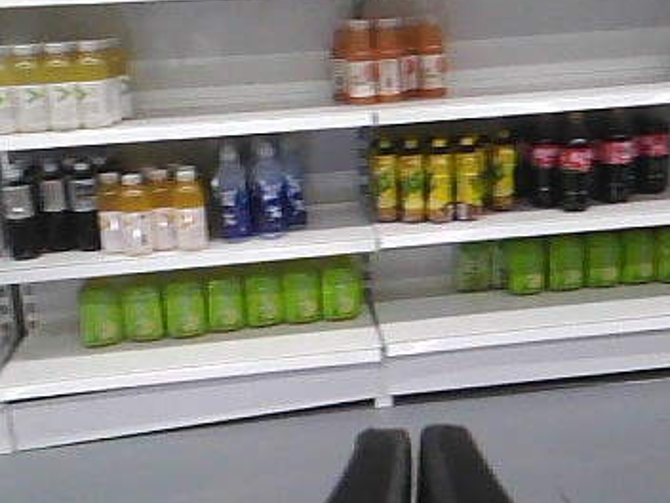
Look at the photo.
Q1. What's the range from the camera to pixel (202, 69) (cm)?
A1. 235.7 centimeters

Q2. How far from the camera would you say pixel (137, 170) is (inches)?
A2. 91.6 inches

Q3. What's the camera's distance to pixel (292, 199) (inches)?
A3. 89.3 inches

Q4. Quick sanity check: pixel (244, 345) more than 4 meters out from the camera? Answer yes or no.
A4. no

